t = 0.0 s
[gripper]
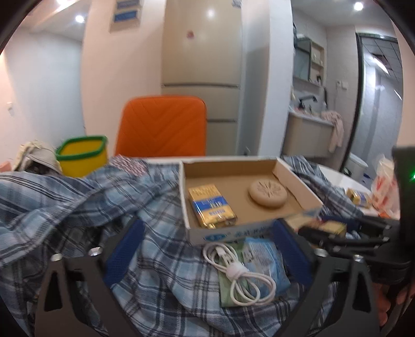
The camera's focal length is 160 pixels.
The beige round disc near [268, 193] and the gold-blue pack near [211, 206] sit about twelve centimetres from each other.
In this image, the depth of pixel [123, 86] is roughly one hundred twenty centimetres.
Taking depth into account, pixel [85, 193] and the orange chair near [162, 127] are thirty-five centimetres apart.
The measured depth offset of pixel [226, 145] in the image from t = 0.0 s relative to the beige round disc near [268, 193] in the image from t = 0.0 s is eighty-four centimetres.
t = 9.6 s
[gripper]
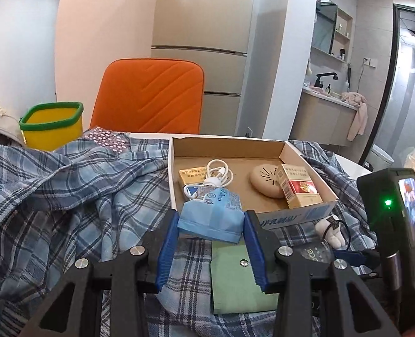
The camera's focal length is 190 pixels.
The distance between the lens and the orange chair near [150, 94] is forty-nine centimetres.
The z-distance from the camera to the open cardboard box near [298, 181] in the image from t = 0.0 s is thirty centimetres.
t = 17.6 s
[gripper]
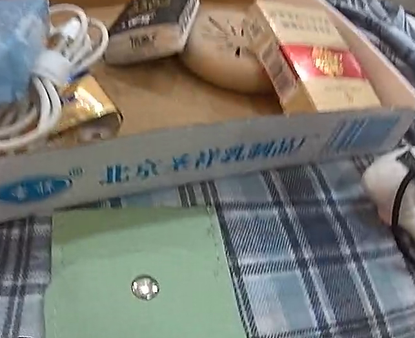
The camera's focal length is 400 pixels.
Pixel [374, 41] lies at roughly twenty-eight centimetres from the camera.
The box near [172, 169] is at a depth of sixteen centimetres.
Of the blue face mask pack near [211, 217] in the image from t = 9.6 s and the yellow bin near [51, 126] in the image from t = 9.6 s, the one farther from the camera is the yellow bin.
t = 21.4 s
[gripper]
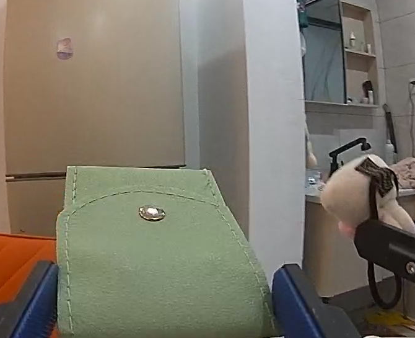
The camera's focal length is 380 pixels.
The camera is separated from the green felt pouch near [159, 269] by twelve centimetres.
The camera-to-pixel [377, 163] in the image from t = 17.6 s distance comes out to eighteen centimetres.
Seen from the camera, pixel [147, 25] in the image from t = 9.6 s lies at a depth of one hundred nine centimetres.
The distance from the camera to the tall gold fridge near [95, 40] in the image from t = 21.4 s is one hundred centimetres.
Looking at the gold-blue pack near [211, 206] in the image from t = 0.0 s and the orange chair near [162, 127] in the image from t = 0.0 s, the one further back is the orange chair.
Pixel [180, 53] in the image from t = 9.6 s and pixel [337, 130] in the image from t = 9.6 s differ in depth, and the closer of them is pixel [180, 53] in the image from t = 9.6 s.
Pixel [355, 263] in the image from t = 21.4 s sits one hundred fifty-three centimetres from the camera.
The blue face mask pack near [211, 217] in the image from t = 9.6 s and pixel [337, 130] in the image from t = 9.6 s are one hundred seventy-nine centimetres apart.
